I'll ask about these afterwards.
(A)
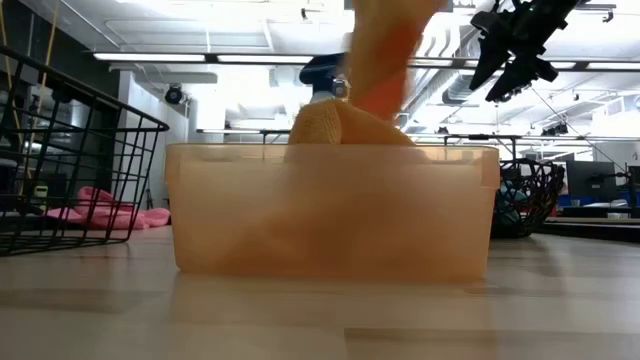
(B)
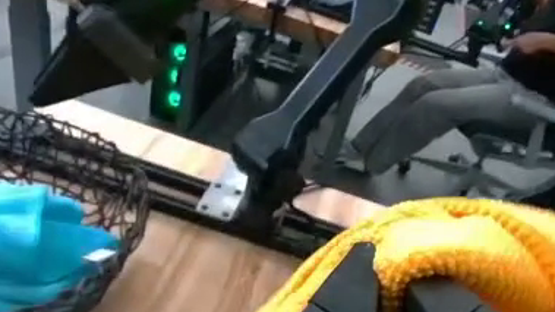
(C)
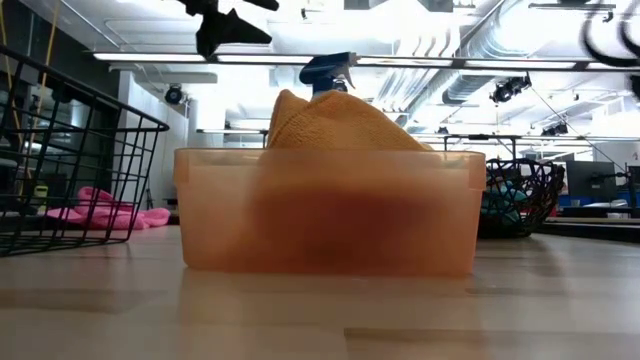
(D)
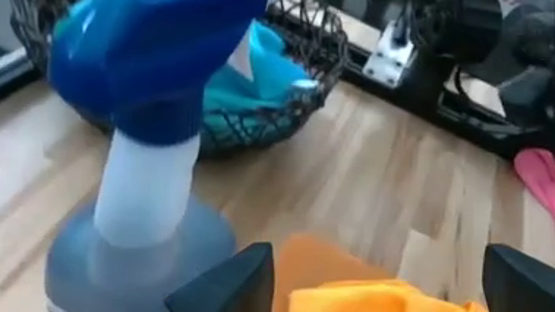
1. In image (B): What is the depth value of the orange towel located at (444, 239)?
~0.088 m
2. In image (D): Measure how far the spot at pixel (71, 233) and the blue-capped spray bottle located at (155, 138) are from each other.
~0.101 m
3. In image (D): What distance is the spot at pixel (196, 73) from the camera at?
~0.176 m
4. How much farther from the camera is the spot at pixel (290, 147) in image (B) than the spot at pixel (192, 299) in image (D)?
0.513 m
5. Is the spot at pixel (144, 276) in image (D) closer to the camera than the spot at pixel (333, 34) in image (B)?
Yes
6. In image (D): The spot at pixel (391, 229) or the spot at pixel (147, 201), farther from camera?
The spot at pixel (391, 229)
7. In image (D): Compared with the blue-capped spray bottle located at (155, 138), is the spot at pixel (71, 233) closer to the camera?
No
